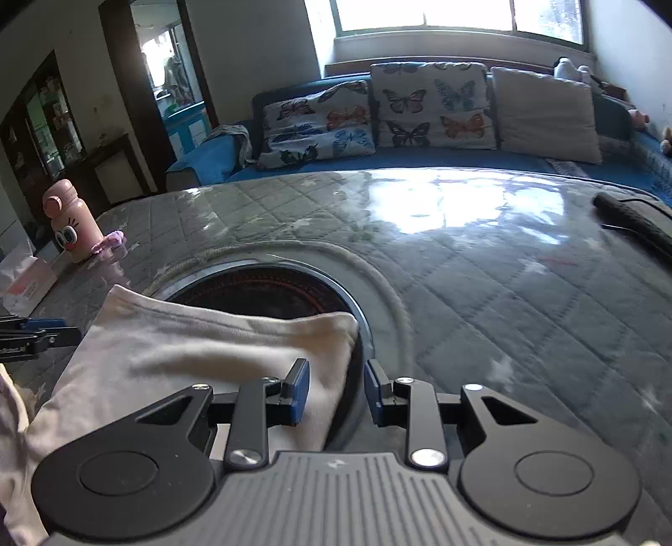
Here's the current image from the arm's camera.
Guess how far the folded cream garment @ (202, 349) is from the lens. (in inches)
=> 9.1
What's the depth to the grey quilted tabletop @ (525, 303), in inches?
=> 8.3
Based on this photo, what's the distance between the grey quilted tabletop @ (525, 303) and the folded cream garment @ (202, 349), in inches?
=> 10.2
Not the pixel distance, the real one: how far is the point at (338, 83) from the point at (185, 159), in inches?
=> 36.3
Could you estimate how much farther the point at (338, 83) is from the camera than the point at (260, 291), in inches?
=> 46.4
